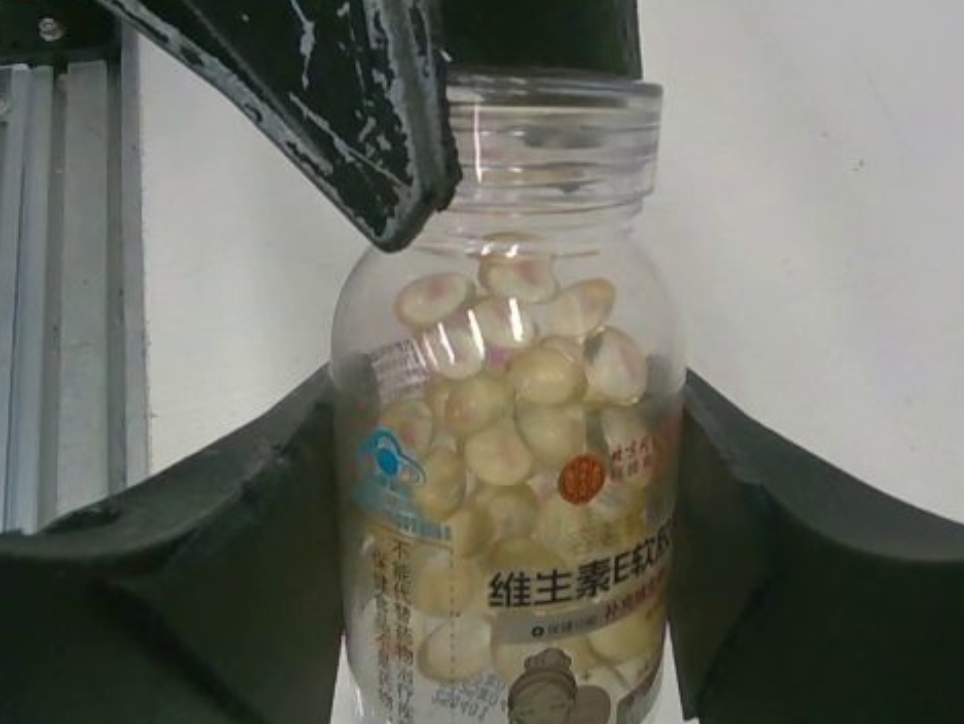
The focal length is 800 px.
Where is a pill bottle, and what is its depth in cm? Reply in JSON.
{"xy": [506, 352], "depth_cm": 9.5}
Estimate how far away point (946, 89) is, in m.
0.514
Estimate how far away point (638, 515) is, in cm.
10.3
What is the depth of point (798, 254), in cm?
44.4
